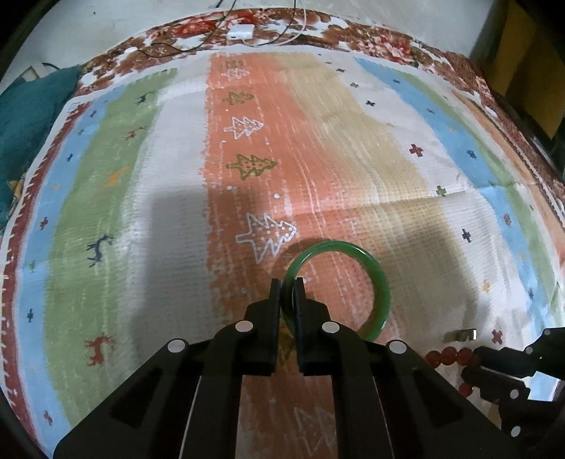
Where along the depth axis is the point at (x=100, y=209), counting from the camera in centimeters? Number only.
14.8
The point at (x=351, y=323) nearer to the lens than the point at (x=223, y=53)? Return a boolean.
true
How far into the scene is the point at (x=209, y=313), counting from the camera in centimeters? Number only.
12.3
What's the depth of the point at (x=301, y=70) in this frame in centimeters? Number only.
29.5
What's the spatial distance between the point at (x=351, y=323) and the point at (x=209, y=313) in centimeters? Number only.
9.0
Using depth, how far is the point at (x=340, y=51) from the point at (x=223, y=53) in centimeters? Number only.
28.6
